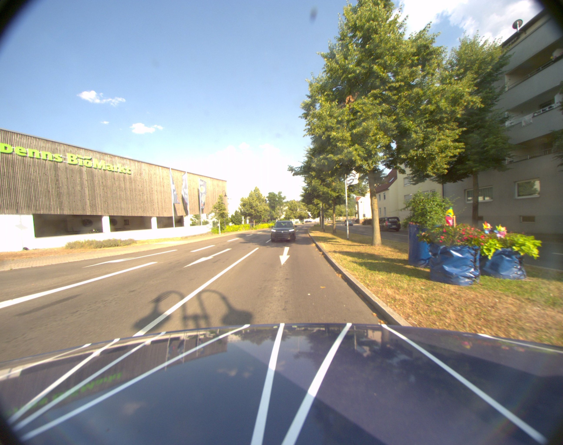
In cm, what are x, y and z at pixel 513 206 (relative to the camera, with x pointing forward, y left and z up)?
(1501, -1755, 134)

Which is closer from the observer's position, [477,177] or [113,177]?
[477,177]

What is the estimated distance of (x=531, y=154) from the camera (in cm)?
1526

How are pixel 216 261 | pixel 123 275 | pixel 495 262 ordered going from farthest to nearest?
1. pixel 216 261
2. pixel 123 275
3. pixel 495 262

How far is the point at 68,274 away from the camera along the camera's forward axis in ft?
23.8

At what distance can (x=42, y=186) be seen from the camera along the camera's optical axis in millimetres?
14748

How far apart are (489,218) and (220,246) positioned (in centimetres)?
2249

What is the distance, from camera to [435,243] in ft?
13.8

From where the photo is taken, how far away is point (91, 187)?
17375 mm

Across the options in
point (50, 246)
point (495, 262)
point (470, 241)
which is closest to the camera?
point (470, 241)

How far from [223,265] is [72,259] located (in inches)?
344

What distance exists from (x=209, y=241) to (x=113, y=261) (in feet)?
28.7

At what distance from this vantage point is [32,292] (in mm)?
5319

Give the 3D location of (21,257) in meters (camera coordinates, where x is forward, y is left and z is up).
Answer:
(10.97, 14.51, -1.81)

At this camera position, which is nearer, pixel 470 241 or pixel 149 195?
pixel 470 241

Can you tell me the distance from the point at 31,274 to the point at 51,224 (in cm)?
1789

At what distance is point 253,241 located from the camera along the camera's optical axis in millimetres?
17296

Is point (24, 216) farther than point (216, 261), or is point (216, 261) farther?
point (24, 216)

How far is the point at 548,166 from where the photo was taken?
42.1ft

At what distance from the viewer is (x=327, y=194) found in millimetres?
18579

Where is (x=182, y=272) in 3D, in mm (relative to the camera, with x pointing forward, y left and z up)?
(6997, 3531, -1677)

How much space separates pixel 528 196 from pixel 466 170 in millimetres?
5256

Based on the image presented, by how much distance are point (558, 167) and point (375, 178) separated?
30.2 feet
